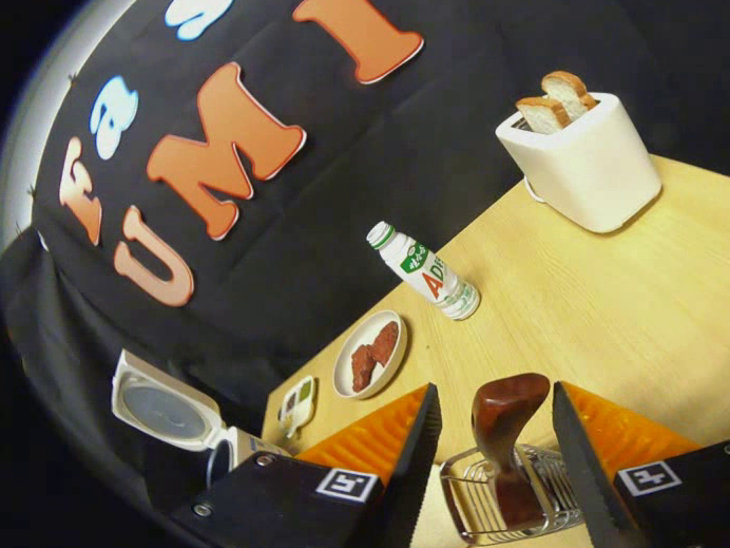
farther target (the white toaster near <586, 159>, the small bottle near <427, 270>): The small bottle.
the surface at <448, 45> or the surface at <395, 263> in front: The surface at <395, 263>.
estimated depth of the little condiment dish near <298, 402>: 75.4 cm.
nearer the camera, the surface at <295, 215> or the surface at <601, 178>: The surface at <601, 178>.
